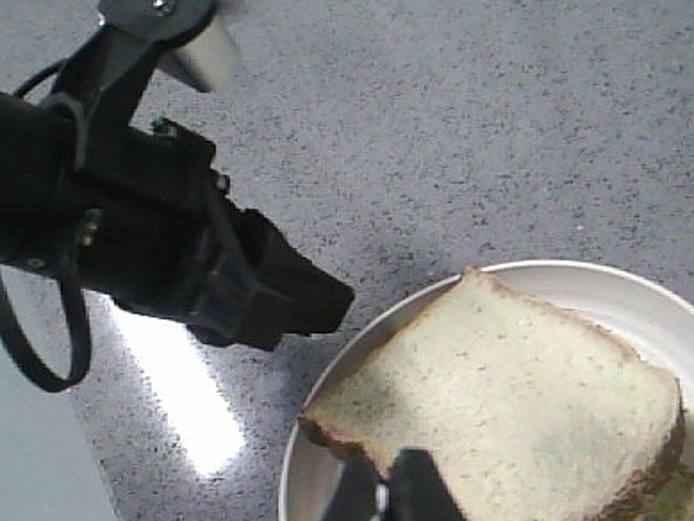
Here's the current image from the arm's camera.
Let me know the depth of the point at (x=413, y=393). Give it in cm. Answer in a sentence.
From the lens, the point at (x=413, y=393) is about 36.0 cm away.
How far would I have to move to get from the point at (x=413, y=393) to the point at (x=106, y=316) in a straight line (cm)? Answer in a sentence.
The actual distance between the point at (x=413, y=393) and the point at (x=106, y=316) is close to 25.9 cm.
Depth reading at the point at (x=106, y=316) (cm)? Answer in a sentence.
The depth of the point at (x=106, y=316) is 54.9 cm.
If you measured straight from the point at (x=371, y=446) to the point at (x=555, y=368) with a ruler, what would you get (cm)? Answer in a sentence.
As the crow flies, the point at (x=371, y=446) to the point at (x=555, y=368) is 7.9 cm.
